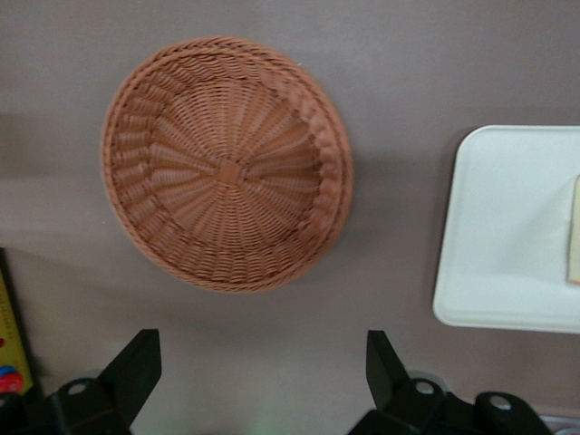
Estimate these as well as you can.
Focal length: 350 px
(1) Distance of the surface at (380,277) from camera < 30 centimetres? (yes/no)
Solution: no
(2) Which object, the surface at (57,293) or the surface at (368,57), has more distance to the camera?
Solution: the surface at (57,293)
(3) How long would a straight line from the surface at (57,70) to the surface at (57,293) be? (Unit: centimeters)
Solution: 33.2 centimetres
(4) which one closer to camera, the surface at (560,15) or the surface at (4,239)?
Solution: the surface at (560,15)
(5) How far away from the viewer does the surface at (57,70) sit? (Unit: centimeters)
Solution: 43.3 centimetres
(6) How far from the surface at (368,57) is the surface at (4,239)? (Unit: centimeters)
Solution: 57.6 centimetres
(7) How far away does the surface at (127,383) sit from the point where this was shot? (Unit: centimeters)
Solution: 11.8 centimetres
